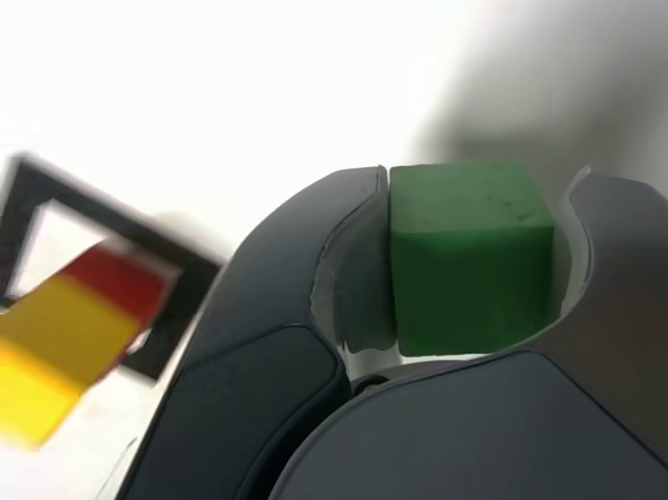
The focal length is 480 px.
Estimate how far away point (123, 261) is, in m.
0.237
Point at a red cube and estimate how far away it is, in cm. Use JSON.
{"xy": [121, 281], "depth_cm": 22.8}
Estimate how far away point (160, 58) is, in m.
0.199
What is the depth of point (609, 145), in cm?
20.9
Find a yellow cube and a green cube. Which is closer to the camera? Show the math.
Yellow cube: pixel (51, 345), depth ≈ 17.7 cm
Green cube: pixel (469, 256), depth ≈ 10.7 cm
Compare the depths: 10.7 < 17.7
Closer: green cube
